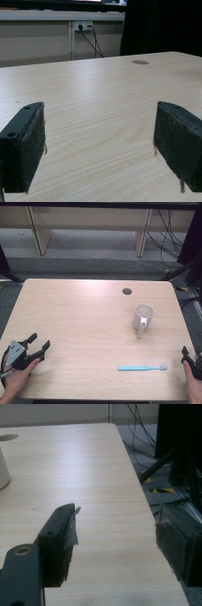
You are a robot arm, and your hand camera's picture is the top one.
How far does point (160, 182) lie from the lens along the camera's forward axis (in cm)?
17.0

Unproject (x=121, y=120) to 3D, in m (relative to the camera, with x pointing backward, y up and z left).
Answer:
(-0.257, -0.026, -0.026)

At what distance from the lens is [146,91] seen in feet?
1.170

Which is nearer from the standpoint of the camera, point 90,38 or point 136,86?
point 136,86

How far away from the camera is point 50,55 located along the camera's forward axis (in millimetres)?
1616

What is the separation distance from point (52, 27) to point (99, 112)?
1.452 m

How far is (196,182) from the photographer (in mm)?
74

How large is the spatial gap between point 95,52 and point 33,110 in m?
1.766

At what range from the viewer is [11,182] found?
0.068 metres

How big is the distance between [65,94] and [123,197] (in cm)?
20.2

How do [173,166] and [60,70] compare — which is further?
[60,70]

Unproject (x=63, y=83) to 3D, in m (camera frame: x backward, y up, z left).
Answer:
(-0.365, 0.034, 0.074)

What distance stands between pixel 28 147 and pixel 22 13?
1521mm

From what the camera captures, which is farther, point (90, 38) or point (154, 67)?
point (90, 38)

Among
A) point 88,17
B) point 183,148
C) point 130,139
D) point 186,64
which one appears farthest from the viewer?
point 88,17

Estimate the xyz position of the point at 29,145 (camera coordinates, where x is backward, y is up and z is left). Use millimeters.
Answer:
(-75, -18, 29)

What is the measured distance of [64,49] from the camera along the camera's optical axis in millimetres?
1668

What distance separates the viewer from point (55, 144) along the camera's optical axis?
0.202m

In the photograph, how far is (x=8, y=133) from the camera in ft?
0.219

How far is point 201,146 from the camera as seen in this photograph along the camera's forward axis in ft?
0.228

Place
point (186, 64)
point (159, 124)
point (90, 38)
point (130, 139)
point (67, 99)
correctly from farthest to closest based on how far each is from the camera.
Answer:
1. point (90, 38)
2. point (186, 64)
3. point (67, 99)
4. point (130, 139)
5. point (159, 124)

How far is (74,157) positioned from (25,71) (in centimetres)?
30.3
